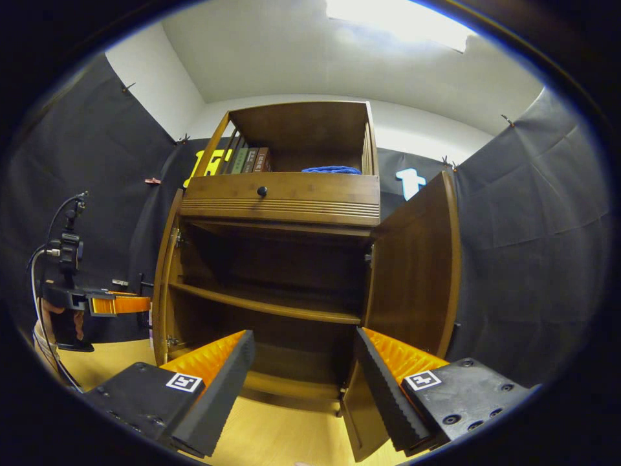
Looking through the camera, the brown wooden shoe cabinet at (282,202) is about 48.7 cm away.
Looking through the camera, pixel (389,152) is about 116.3 cm away.
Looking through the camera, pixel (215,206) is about 51.0 cm away.
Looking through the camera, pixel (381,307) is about 31.1 cm away.
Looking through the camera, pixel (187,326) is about 51.8 cm away.
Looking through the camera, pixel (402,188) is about 105.9 cm away.
